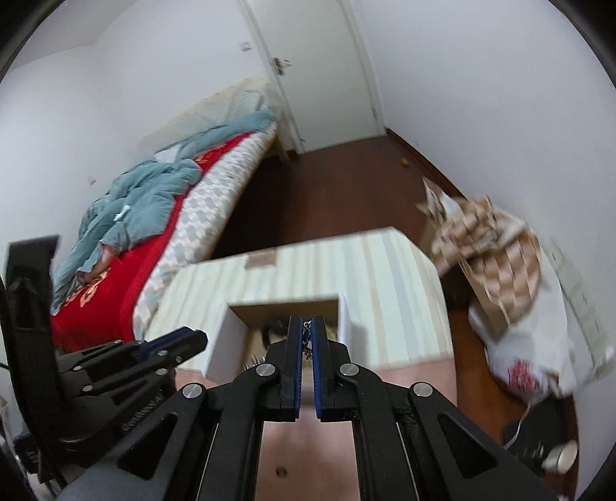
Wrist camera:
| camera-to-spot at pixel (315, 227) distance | 1.309 m |
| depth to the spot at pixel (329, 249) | 0.465 m |
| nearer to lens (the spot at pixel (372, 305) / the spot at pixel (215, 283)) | the spot at pixel (372, 305) |
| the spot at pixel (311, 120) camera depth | 2.025 m |
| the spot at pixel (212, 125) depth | 1.877 m |
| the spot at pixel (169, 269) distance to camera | 0.579 m |
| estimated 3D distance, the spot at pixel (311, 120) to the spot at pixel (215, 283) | 2.098 m |
